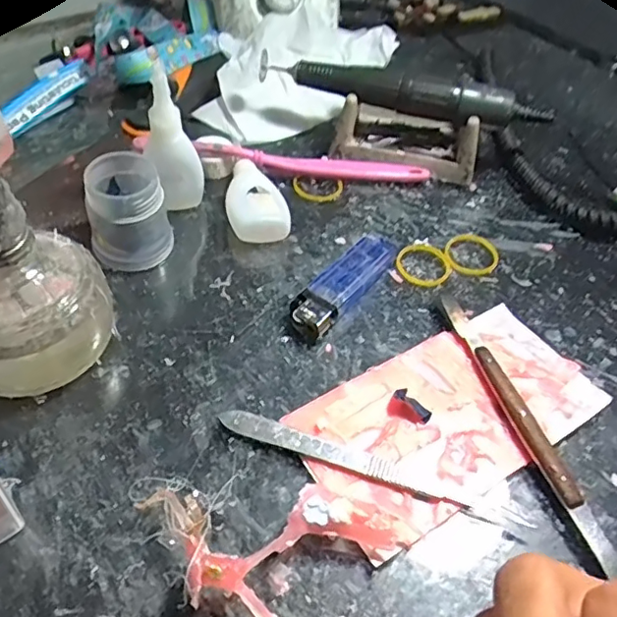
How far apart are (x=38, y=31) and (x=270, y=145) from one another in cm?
25.8

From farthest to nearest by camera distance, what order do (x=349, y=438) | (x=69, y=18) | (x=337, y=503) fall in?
1. (x=69, y=18)
2. (x=349, y=438)
3. (x=337, y=503)

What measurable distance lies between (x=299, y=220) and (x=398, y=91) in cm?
11.1

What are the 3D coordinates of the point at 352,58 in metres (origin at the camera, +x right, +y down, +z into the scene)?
(0.035, -0.199, 0.457)

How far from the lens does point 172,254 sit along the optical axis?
0.333 m

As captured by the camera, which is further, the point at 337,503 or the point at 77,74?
the point at 77,74

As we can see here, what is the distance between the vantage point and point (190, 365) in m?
0.283

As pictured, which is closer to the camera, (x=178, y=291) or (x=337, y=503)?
(x=337, y=503)

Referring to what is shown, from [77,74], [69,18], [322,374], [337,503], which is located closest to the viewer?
[337,503]

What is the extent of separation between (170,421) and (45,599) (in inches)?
3.24

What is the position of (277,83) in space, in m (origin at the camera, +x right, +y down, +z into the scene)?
(-0.024, -0.175, 0.444)

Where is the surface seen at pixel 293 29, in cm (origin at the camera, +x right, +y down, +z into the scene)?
(-1.2, -22.1, 45.4)

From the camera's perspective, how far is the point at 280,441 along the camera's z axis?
25.5 centimetres

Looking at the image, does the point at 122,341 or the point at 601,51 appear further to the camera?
the point at 601,51

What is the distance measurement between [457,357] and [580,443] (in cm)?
6.8

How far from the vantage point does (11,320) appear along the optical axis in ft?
0.776

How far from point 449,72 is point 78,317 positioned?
40.3 centimetres

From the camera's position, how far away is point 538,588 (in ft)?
0.431

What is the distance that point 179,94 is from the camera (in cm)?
40.6

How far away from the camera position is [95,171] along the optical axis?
29.3 centimetres

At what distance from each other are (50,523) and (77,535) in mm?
13

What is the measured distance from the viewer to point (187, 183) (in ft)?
1.122

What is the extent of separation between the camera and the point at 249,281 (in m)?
0.322
